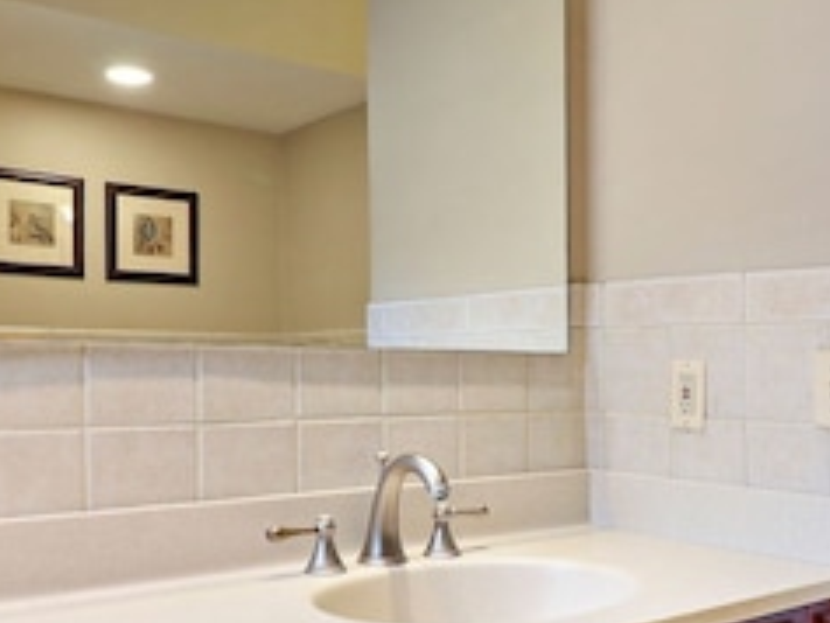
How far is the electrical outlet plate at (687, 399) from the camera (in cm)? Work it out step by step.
Edges: (687, 359), (687, 430)
True size ≈ 11.4 cm
Size in pixels = 430 - 359 = 71 px
Focal length ≈ 1070 px
Distance = focal length * true size / size in pixels = 1070 * 11.4 / 71 = 171.8 cm
